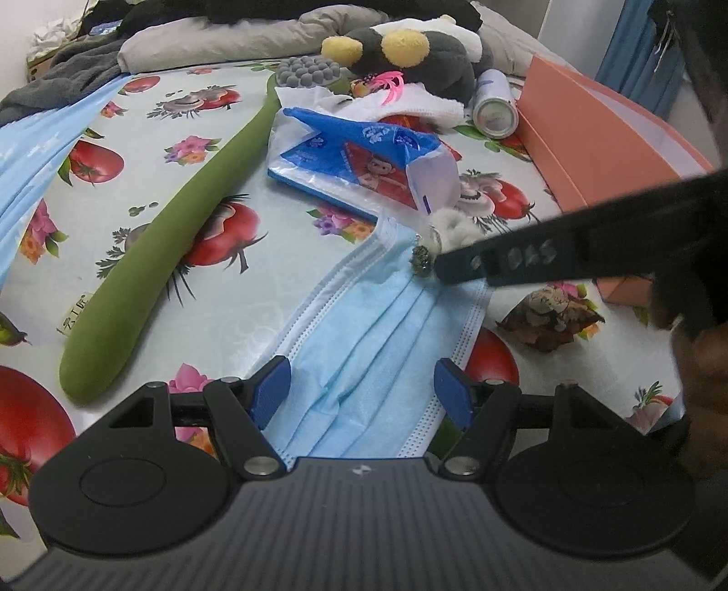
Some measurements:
Q1. What's the depth of the blue tissue pack at column 360, row 164 in this frame?
A1. 24.7 centimetres

Q2. Can you tell how far the long green plush at column 173, row 227 is from the camera?
A2. 19.4 centimetres

Q3. please estimate depth for the blue face mask at column 391, row 337
A3. 17.1 centimetres

